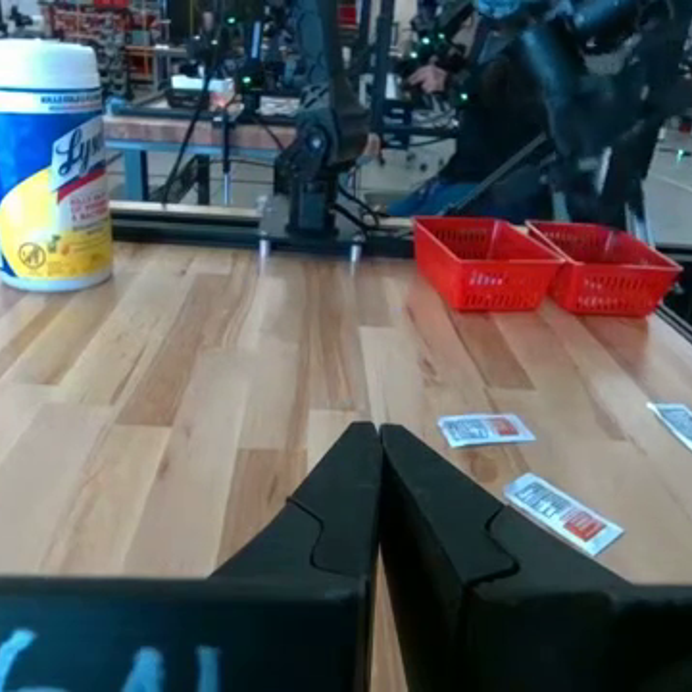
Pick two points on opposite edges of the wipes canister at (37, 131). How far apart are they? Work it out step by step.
Physical size ≈ 21.0 cm
Opposite edges: (29, 40), (52, 289)
Size in pixels = √((52 - 29)² + (289 - 40)²) = 250 px
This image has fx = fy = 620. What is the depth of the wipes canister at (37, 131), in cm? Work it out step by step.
Distance = focal length · physical size / size in pixels = 620 · 21.0 / 250 = 52.1 cm
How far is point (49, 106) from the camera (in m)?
0.52
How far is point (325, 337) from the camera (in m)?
0.54
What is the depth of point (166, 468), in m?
0.37
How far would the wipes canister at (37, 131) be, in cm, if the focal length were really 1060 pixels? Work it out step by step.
Distance = focal length · physical size / size in pixels = 1060 · 21.0 / 250 = 89.0 cm
